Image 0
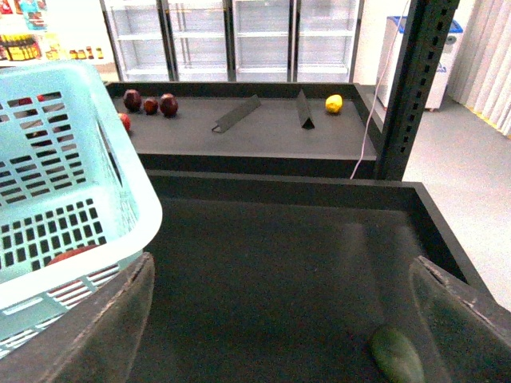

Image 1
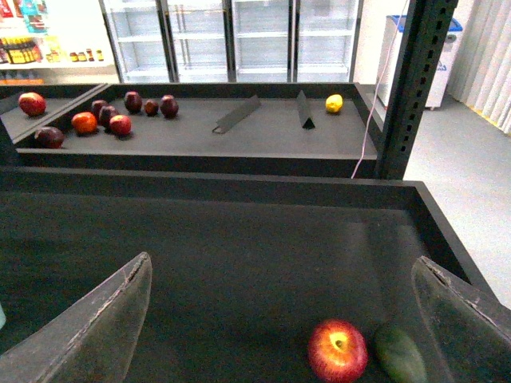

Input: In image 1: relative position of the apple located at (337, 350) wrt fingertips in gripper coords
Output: 10 centimetres to the right / 32 centimetres down / 19 centimetres forward.
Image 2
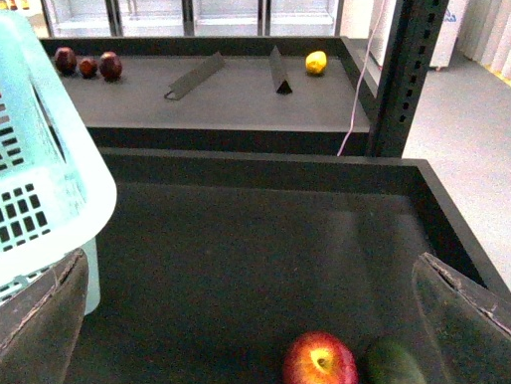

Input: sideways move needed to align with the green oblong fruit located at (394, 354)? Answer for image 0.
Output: 18 centimetres to the right.
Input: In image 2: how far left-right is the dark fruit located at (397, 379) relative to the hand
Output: 19 centimetres to the right.
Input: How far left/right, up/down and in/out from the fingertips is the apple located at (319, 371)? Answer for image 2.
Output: 10 centimetres to the right / 32 centimetres down / 18 centimetres forward.
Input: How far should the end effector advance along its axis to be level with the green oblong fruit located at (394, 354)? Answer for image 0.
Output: Roughly 19 centimetres.
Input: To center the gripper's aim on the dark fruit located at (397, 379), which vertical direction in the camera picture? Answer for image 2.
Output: Down.
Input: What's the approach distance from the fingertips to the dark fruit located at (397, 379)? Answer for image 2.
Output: Roughly 18 centimetres.
